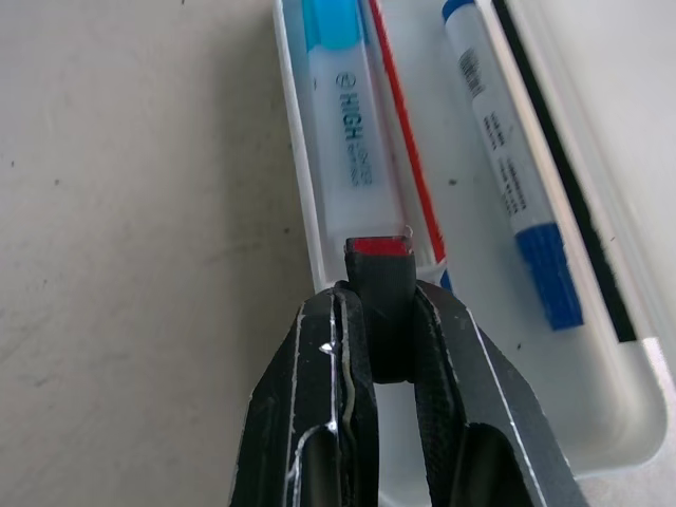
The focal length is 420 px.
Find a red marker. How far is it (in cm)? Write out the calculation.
Pixel: (379, 277)
Endpoints: (377, 237), (393, 381)
Apparent size = √((393 - 377)² + (381 - 237)²) = 145 px
Physical size ≈ 3.1 cm
Distance = focal length × physical size / apparent size = 420 × 3.1 / 145 = 9.0 cm
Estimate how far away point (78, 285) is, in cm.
13.9
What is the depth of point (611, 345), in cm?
11.9
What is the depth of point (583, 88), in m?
0.142
